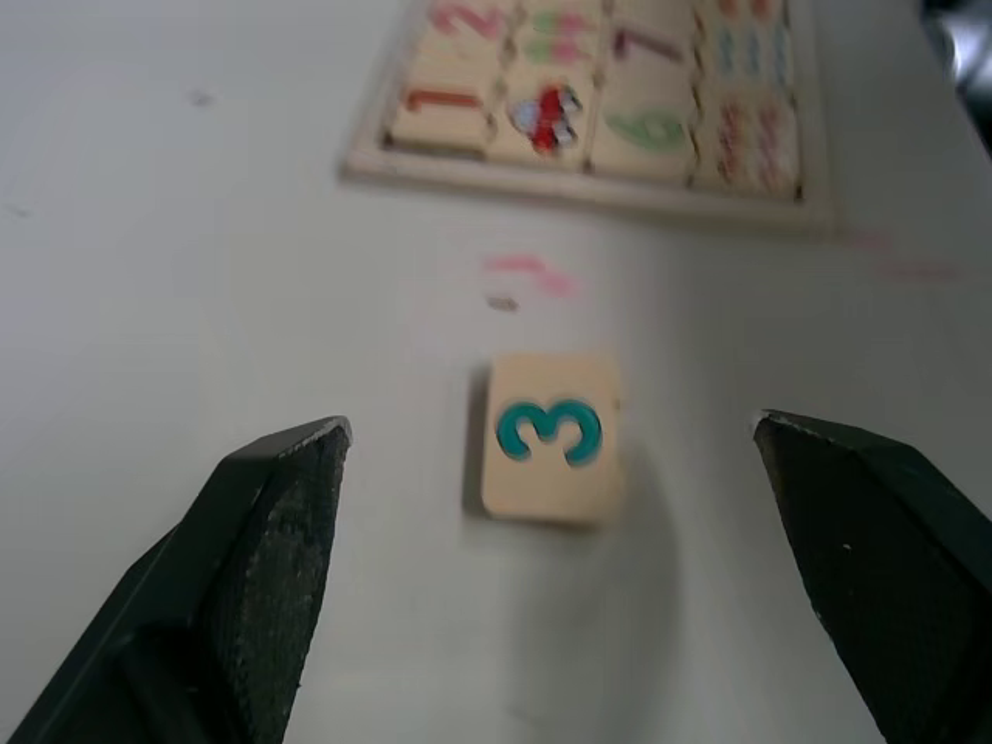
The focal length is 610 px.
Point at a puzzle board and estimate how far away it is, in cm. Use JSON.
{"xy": [662, 107], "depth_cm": 17.3}
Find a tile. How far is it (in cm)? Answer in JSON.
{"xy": [552, 411], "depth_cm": 12.8}
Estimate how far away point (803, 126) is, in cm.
17.4
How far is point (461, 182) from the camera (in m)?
0.16
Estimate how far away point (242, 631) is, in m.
0.06
